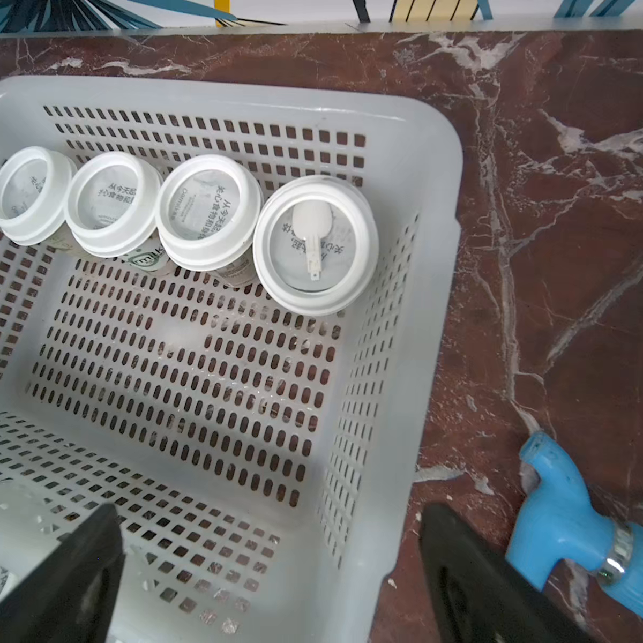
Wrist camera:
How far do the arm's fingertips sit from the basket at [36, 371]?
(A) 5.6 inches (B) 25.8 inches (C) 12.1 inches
C
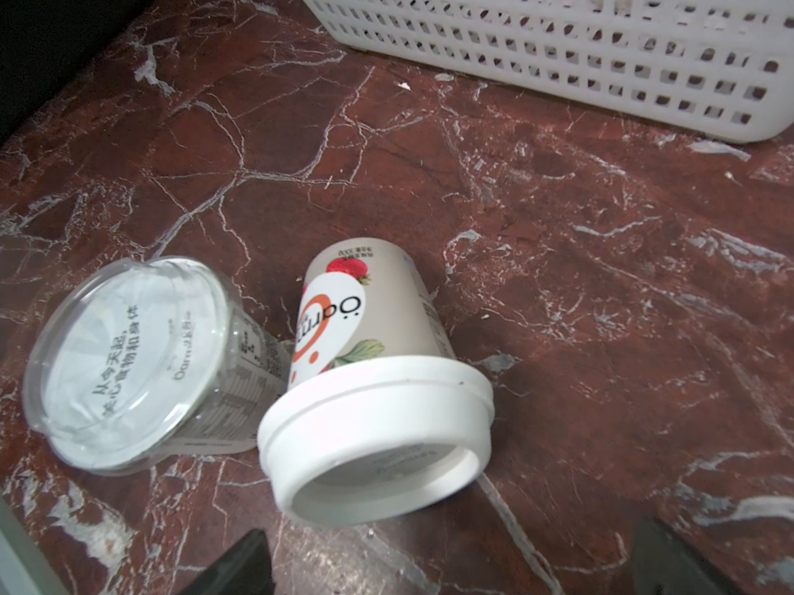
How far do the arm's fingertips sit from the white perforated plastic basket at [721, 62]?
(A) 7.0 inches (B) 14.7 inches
A
